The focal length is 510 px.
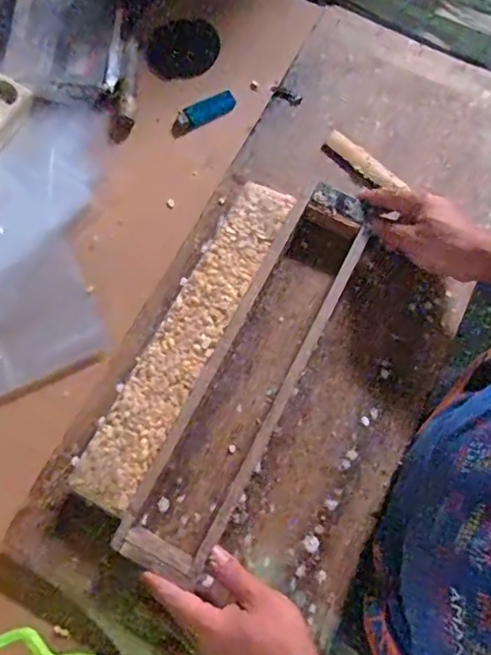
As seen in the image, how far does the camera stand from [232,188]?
61.4 centimetres

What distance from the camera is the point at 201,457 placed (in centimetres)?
53.8

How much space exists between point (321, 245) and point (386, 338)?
0.13 meters

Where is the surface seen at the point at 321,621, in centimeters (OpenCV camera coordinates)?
(7.1, 27.2, 48.6)

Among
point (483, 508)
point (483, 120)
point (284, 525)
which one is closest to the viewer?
point (483, 508)

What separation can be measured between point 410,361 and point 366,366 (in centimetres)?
4.9

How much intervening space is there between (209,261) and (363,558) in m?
0.34

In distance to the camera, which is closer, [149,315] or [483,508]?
[483,508]

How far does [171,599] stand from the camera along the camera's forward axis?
454 millimetres

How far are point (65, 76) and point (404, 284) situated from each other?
51.0 cm

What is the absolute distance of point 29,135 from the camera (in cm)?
65.2

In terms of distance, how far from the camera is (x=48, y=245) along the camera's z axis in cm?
62.0

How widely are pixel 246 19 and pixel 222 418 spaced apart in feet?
1.77

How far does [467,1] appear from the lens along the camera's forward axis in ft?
2.29

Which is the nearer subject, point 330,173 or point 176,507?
point 176,507

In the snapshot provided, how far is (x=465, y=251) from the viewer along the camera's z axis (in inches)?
18.87

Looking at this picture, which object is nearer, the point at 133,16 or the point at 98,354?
the point at 98,354

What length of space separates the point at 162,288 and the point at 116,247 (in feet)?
0.31

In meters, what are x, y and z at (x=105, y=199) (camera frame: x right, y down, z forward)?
(-0.173, -0.160, 0.635)

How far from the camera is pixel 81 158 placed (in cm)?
64.8

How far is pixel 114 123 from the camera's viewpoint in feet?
2.15

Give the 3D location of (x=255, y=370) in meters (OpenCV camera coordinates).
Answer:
(0.011, 0.045, 0.559)

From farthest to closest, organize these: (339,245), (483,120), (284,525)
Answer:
(483,120)
(339,245)
(284,525)
